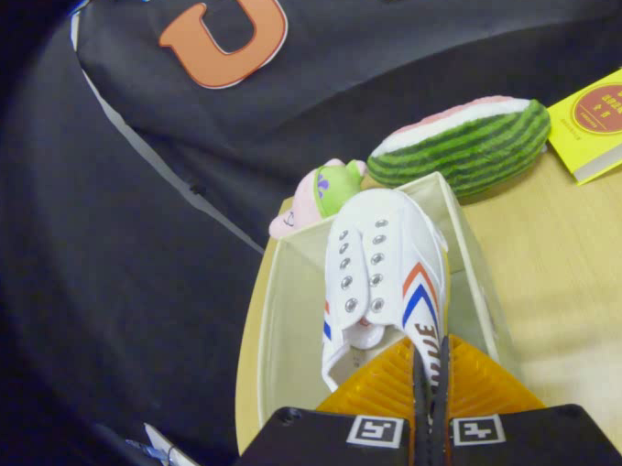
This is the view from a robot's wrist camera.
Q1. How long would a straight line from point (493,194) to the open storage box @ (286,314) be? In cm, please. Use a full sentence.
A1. The distance from point (493,194) to the open storage box @ (286,314) is 34.1 cm.

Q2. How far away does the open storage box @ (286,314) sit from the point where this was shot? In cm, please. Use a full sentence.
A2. The open storage box @ (286,314) is at a depth of 28.7 cm.

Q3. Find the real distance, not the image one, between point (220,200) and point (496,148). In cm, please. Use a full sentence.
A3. The Euclidean distance from point (220,200) to point (496,148) measures 84.6 cm.

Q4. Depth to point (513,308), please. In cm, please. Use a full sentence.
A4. The depth of point (513,308) is 25.5 cm.

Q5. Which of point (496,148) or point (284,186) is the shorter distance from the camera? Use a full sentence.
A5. Comparing how far point (496,148) and point (284,186) are from the camera, the nearer is point (496,148).

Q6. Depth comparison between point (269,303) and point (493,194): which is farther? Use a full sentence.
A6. Out of point (269,303) and point (493,194), the one further from the camera is point (493,194).

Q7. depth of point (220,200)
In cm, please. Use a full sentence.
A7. From the viewpoint of this photo, point (220,200) is 95.6 cm away.

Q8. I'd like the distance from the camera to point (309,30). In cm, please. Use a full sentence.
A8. The scene depth at point (309,30) is 47.8 cm.

